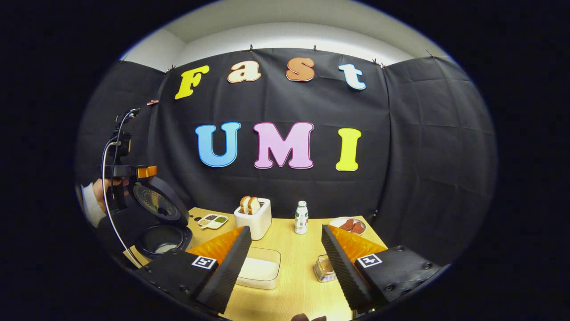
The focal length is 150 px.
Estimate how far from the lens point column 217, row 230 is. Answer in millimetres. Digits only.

634

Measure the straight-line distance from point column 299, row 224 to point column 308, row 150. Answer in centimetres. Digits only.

49.5

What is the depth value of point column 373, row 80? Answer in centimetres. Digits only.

80.6

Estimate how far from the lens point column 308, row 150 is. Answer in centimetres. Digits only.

87.8

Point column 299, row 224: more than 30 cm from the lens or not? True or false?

True.

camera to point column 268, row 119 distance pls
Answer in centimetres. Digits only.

85.1

